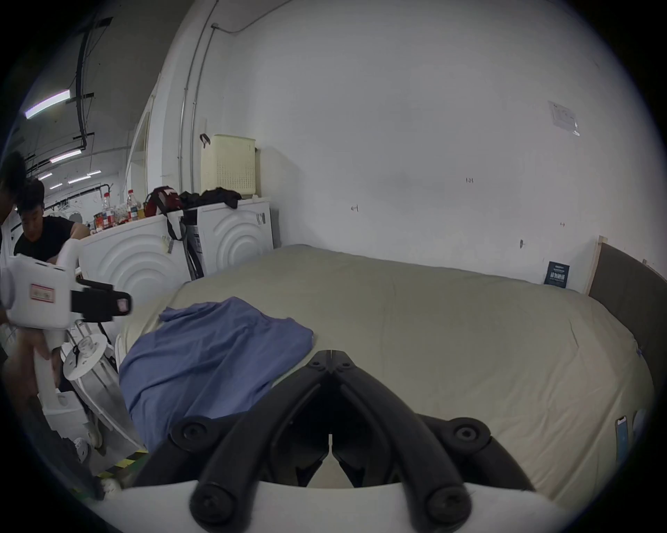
Identify whichever of the point at 383,428 and the point at 165,336 lies farther from the camera.
The point at 165,336 is farther.
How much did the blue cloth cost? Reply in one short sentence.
The photo doesn't show what it cost.
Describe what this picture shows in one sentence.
A black robotic gripper faces a bed with a pale green sheet and a crumpled blue cloth on it, with white appliances, another robot arm and people off to the left.
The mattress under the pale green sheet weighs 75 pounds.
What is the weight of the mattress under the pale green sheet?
75 pounds
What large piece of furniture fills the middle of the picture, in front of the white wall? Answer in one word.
Bed
Tell me the distance from the camera to the point at 487,262. Give it in m.
Maybe 0.840m.
